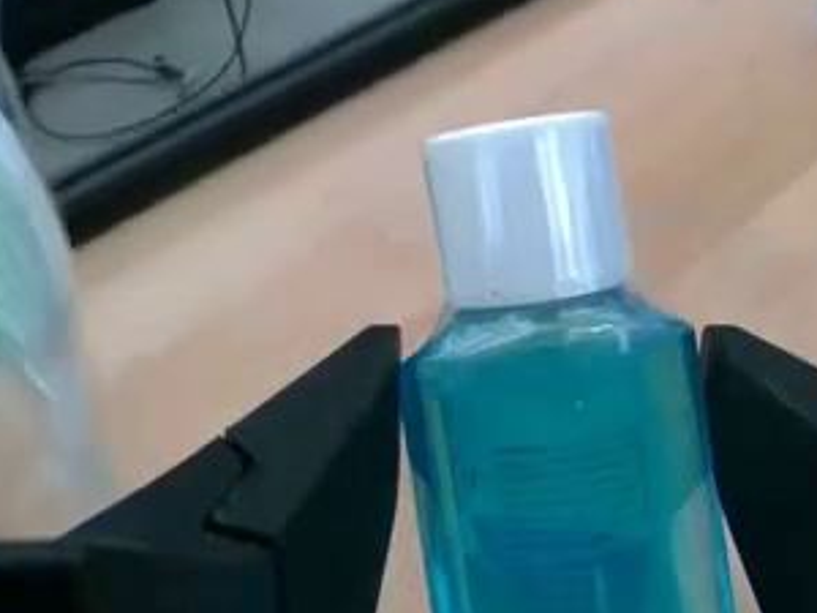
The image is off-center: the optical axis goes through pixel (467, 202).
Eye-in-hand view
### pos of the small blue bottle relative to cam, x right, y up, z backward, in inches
(0.3, -0.9, -3.6)

